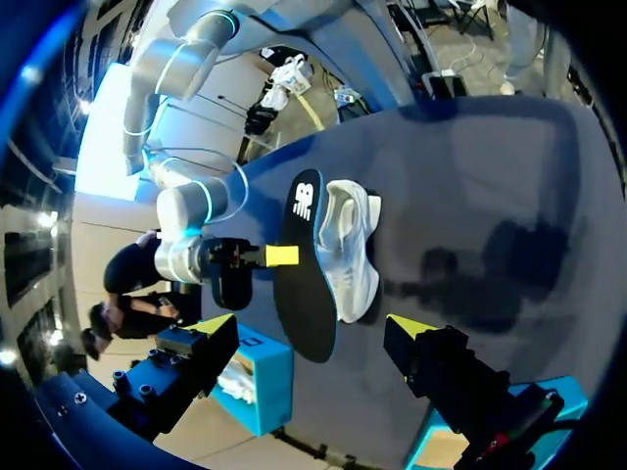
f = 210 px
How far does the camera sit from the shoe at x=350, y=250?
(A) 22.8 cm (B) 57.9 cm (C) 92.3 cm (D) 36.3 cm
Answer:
(D)
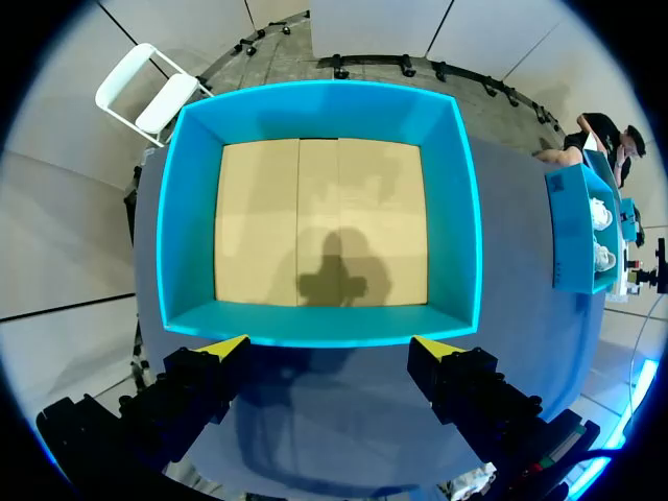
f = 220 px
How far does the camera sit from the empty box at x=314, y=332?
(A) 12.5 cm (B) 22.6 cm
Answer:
(B)
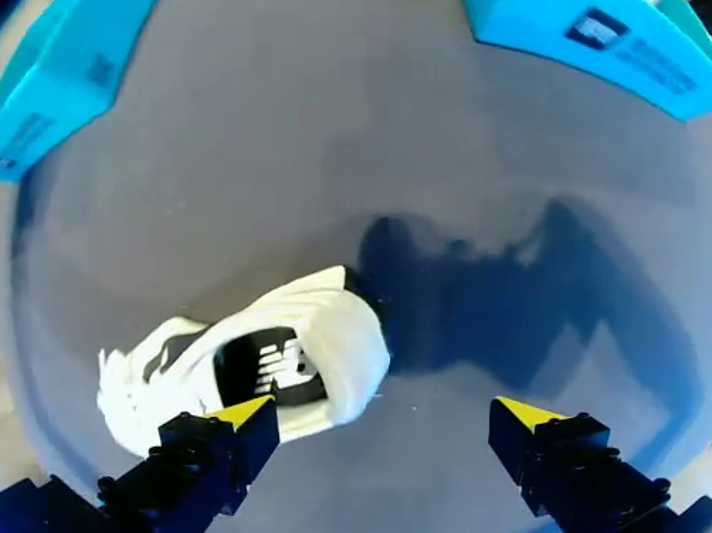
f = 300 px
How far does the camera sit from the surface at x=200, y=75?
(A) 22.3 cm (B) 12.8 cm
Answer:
(A)
